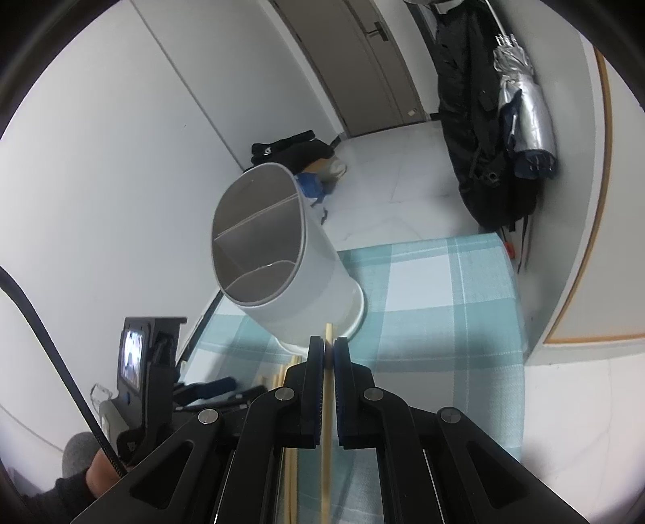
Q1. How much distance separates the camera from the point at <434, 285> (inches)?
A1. 10.1

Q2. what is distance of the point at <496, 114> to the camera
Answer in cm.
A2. 24.6

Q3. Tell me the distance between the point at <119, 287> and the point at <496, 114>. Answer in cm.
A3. 124.0

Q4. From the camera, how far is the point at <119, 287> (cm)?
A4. 74.0

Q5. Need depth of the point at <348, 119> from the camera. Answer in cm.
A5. 214.9

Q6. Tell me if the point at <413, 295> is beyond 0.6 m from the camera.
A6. No

